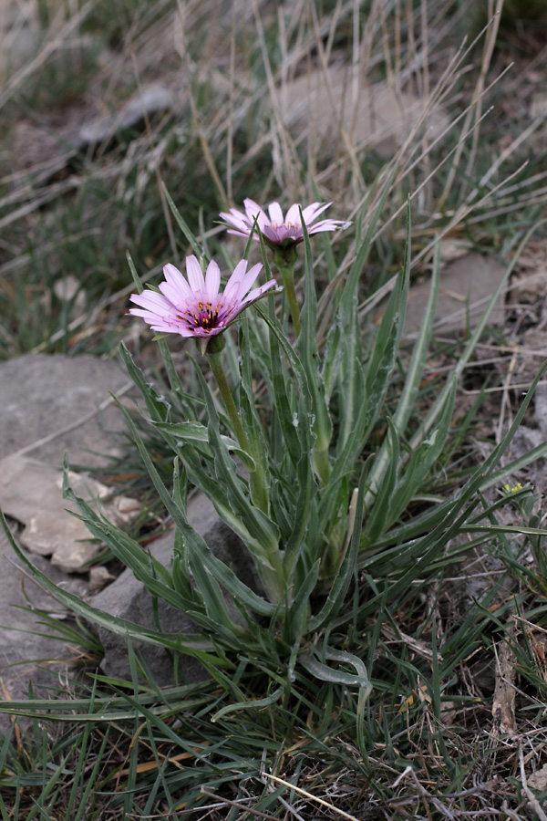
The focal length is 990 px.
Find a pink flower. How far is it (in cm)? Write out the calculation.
Location: (199, 299)
Edge pixels: (129, 312), (275, 283)
Apparent span = √((275 − 129)² + (312 − 283)²) = 149 px
True span ≈ 4.5 cm
Distance = focal length × true span / apparent span = 990 × 4.5 / 149 = 29.9 cm
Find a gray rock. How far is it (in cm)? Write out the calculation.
Location: (169, 618)
Edge pixels: (112, 676), (221, 523)
Apparent span = √((221 − 112)² + (676 − 523)²) = 188 px
True span ≈ 7.1 cm
Distance = focal length × true span / apparent span = 990 × 7.1 / 188 = 37.4 cm
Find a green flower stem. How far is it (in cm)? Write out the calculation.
Location: (240, 431)
Edge pixels: (212, 353), (267, 512)
Apparent span = √((267 − 212)² + (512 − 353)²) = 168 px
True span ≈ 5.4 cm
Distance = focal length × true span / apparent span = 990 × 5.4 / 168 = 31.8 cm
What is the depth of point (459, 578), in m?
0.359
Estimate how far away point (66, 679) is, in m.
0.379
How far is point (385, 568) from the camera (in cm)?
35.0
